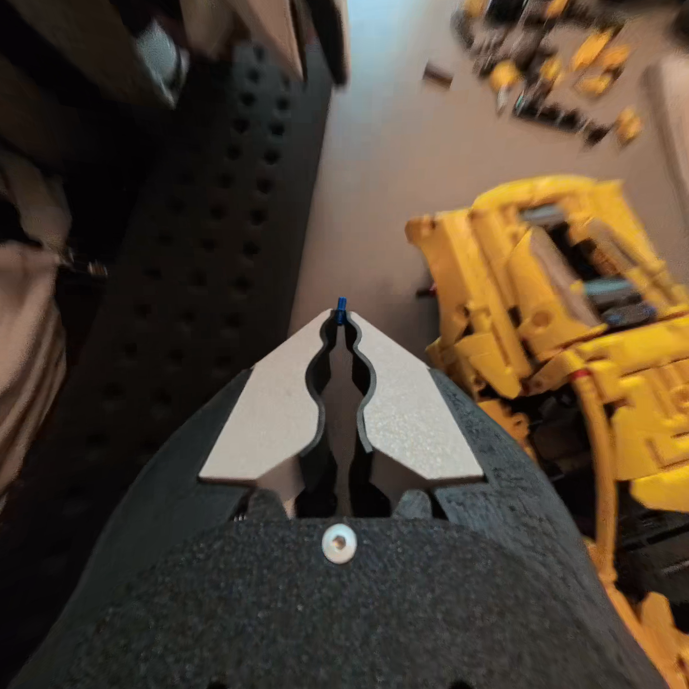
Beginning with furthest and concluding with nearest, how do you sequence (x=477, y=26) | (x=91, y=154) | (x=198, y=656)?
(x=477, y=26)
(x=91, y=154)
(x=198, y=656)

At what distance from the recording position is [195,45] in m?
0.140

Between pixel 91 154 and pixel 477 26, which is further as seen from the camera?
pixel 477 26

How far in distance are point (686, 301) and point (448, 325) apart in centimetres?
10.2

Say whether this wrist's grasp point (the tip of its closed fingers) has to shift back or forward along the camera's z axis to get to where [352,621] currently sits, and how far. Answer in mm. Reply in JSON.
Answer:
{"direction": "back", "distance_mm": 111}

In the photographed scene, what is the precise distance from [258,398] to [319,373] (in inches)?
0.99

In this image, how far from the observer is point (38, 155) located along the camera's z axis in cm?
16.1

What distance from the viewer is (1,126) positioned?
14.5cm

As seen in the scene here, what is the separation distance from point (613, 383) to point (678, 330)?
0.038 metres

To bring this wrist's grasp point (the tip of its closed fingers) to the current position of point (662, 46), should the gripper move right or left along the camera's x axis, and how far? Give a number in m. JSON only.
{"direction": "right", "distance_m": 0.283}

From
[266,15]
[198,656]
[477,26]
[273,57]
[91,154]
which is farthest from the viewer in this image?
[477,26]

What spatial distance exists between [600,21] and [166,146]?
0.381 meters

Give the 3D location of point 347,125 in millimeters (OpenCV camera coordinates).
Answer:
(2, -163, 215)

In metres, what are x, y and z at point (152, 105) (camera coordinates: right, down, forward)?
(-0.118, -0.147, 0.178)

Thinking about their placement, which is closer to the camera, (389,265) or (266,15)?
(266,15)

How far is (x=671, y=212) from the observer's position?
21.0 cm

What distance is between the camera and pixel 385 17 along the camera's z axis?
247 mm

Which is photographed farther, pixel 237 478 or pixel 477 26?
pixel 477 26

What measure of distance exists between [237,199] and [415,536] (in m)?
0.183

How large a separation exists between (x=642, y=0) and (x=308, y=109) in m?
0.355

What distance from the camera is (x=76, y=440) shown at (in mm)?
130

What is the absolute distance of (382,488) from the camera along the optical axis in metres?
0.072

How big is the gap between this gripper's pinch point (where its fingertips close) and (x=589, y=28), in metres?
0.360

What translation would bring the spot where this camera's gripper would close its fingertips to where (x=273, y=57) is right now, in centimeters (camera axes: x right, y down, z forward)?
(-4.7, -18.1, 4.5)

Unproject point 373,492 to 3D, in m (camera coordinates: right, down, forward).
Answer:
(0.015, 0.077, 0.152)

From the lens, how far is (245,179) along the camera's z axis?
0.172m

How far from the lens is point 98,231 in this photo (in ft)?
0.565
